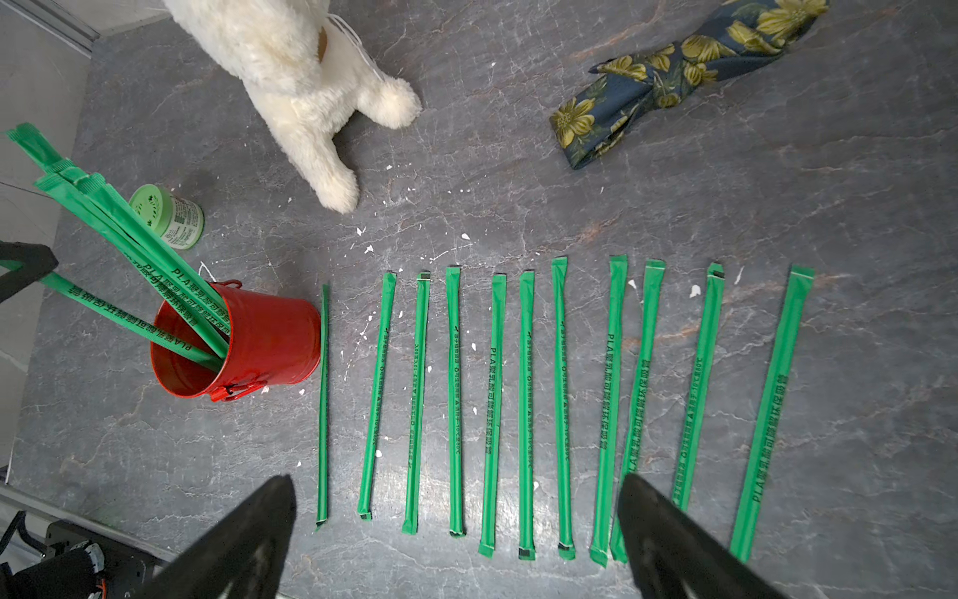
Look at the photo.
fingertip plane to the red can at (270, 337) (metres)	0.201
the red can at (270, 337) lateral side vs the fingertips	left
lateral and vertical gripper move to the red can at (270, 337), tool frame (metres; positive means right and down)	-0.180, 0.081
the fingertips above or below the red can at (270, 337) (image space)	below
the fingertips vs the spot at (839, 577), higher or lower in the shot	higher
